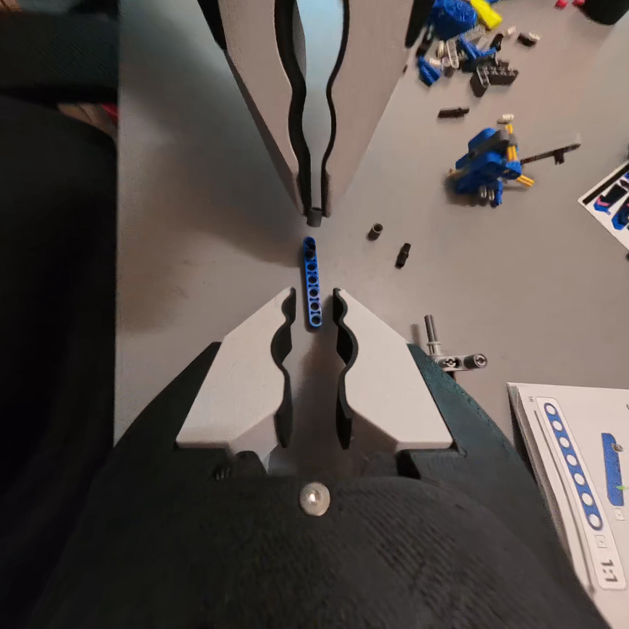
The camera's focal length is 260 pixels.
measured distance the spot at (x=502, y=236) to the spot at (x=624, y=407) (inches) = 4.8
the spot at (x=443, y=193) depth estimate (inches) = 7.4
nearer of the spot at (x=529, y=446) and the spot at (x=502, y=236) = spot at (x=529, y=446)
